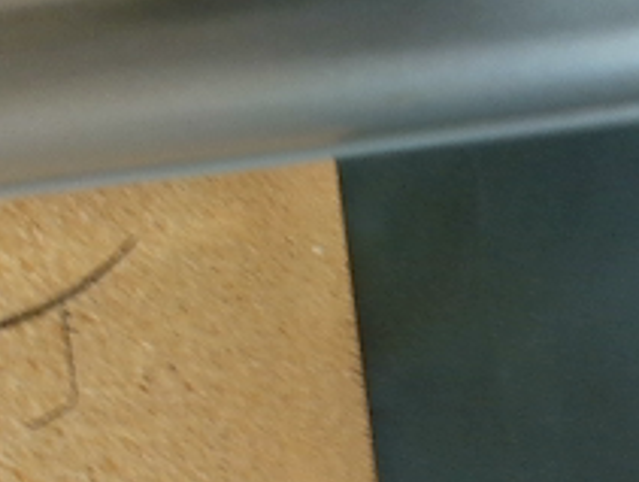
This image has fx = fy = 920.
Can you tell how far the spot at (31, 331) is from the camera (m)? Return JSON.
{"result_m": 0.22}
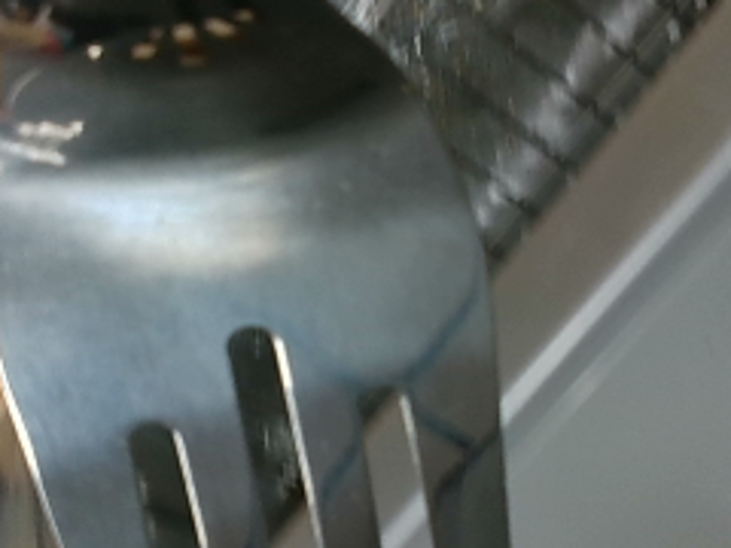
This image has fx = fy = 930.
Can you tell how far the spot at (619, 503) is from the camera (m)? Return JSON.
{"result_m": 0.21}
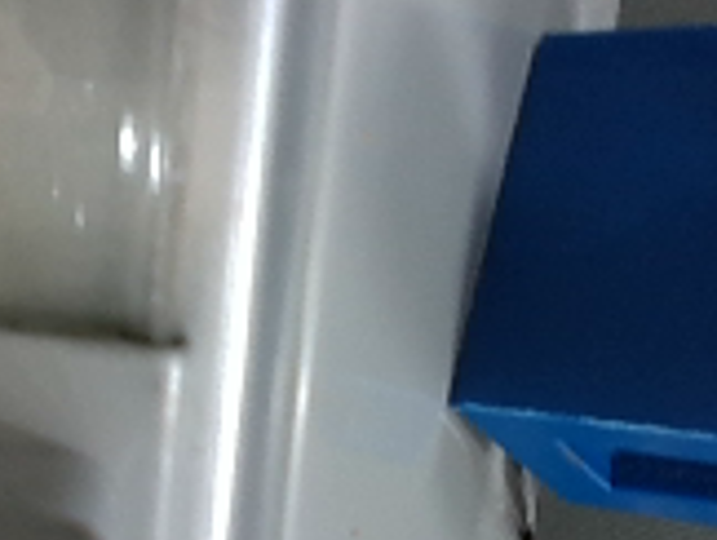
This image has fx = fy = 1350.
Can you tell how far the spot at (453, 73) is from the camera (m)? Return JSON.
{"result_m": 0.14}
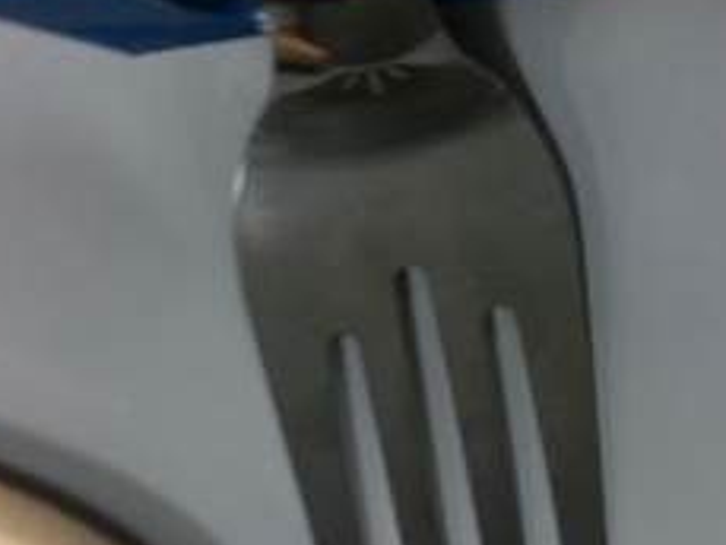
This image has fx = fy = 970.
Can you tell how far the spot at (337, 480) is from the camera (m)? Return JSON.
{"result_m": 0.14}
